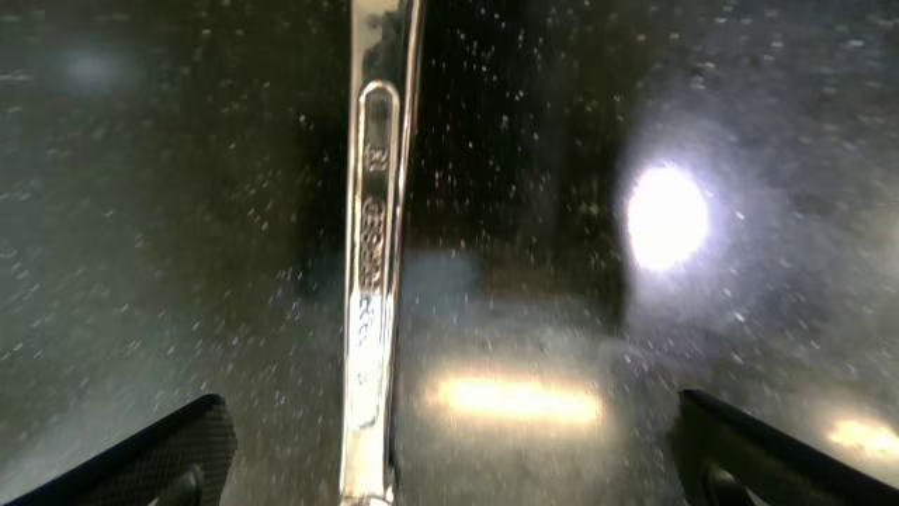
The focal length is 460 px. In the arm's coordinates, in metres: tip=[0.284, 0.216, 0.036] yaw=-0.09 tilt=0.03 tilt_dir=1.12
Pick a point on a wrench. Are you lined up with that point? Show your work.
Wrench: pixel (374, 253)
Where the gripper would land: (447, 340)
Gap right in the picture ≈ -0.018 m
Gap up in the picture ≈ 0.025 m
Picture right, in the arm's axes = (cos(yaw), sin(yaw)) = (cos(-0.09), sin(-0.09)) = (0.996, -0.090)
Picture up, in the arm's axes = (-sin(yaw), cos(yaw)) = (0.090, 0.996)
Move = gap right · picture right + gap up · picture up = -0.018 · (0.996, -0.090) + 0.025 · (0.090, 0.996) = (-0.016, 0.027) m
Goal = tip + move = (0.284, 0.216) + (-0.016, 0.027) = (0.268, 0.243) m
Length of the move = √((-0.016)² + 0.027²) = 0.031 m
Lined up (within 0.02 m)? 0.031 ≥ 0.02, so no
